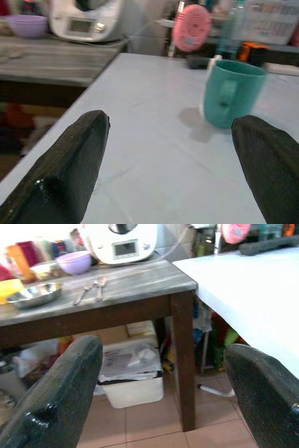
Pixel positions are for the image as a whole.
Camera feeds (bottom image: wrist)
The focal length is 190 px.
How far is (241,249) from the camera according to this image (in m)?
0.70

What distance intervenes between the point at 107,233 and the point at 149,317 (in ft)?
1.73

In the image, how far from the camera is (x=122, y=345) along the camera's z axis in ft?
3.53

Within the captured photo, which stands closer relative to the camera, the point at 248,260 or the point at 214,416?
the point at 248,260

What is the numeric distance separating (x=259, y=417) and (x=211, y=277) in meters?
0.49

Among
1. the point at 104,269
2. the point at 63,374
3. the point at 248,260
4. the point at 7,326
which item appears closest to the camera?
the point at 63,374

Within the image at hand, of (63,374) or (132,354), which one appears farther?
(132,354)

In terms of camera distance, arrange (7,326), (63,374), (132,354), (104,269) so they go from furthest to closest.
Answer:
(132,354)
(104,269)
(7,326)
(63,374)

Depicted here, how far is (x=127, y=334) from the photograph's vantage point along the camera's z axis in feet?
3.66

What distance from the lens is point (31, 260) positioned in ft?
3.21

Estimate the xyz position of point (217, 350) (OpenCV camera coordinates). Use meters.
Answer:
(0.364, 0.082, 1.043)

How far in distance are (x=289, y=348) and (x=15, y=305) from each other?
61.4 cm

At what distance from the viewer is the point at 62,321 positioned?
1.747 feet

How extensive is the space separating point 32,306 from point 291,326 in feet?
1.89

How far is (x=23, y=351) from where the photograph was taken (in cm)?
113.8

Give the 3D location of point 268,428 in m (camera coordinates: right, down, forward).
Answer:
(0.042, 0.033, 0.068)

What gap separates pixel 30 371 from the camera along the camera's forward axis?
112.9 cm

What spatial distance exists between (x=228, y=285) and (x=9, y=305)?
0.62 meters

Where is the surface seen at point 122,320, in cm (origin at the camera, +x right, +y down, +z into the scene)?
(-8.1, -4.5, 55.6)

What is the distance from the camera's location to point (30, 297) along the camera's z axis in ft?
1.92

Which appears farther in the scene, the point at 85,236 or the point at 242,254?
the point at 85,236

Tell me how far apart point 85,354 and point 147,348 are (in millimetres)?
954

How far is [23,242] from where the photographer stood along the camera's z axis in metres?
0.94
